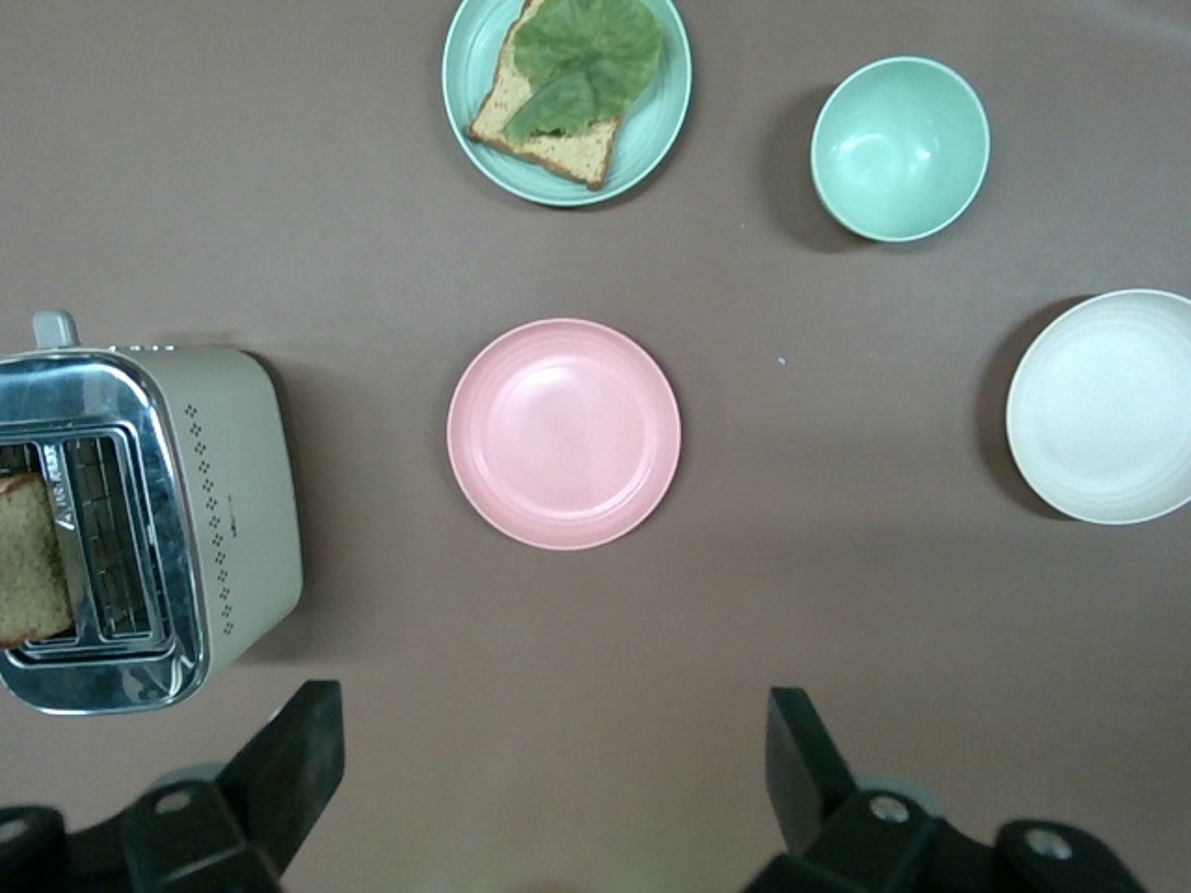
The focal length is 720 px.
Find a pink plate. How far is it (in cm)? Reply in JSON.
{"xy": [564, 434], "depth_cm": 63.1}
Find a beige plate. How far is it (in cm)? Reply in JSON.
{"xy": [1108, 404], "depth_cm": 60.0}
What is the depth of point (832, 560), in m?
0.642
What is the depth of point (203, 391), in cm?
52.2
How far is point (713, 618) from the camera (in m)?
0.652
